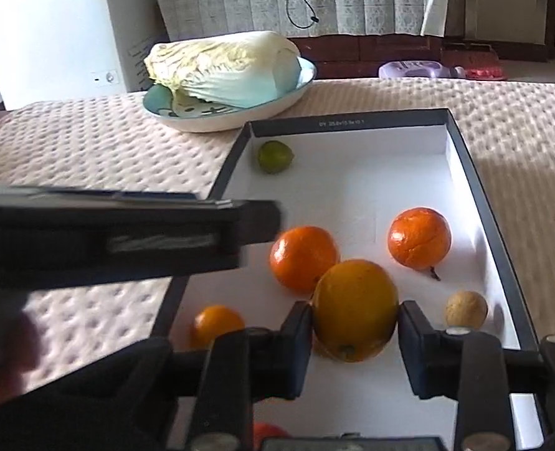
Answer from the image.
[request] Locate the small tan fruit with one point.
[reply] (x=466, y=309)
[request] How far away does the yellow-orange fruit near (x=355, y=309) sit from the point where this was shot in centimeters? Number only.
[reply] 13.3
